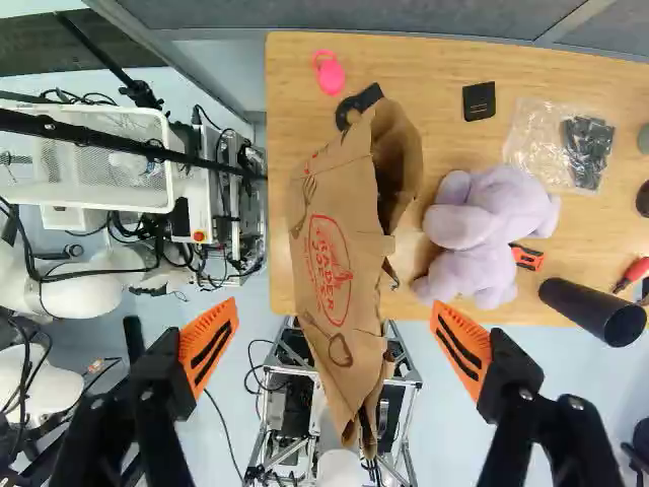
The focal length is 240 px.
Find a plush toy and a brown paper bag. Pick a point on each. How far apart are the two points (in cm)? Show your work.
Plush toy: at (485, 210), depth ≈ 38.0 cm
Brown paper bag: at (350, 193), depth ≈ 27.1 cm
Gap in the image plane ≈ 21.9 cm
Depth gap = 38.0 - 27.1 = 10.9 cm
Distance = sqrt(gap in the image plane^2 + depth gap^2) = sqrt(21.9^2 + 10.9^2) = 24.5 cm
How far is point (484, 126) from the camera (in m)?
0.500
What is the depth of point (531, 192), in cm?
36.5
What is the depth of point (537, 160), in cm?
51.4
